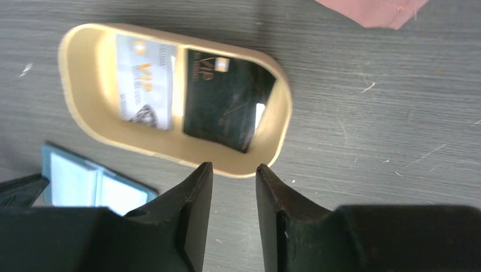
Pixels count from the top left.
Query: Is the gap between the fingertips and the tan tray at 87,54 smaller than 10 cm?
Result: No.
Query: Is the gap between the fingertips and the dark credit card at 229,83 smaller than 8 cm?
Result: No.
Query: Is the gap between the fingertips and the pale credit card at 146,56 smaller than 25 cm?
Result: Yes.
